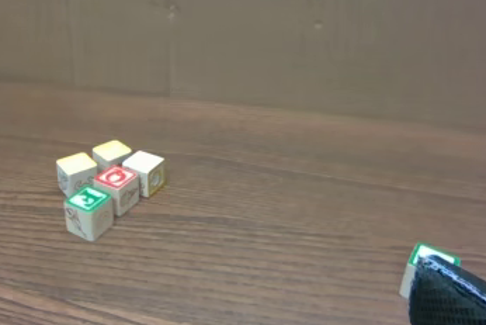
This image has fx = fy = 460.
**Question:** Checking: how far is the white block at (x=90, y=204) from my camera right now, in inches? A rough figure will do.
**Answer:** around 15 inches

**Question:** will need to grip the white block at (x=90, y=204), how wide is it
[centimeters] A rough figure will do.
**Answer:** around 4 centimeters

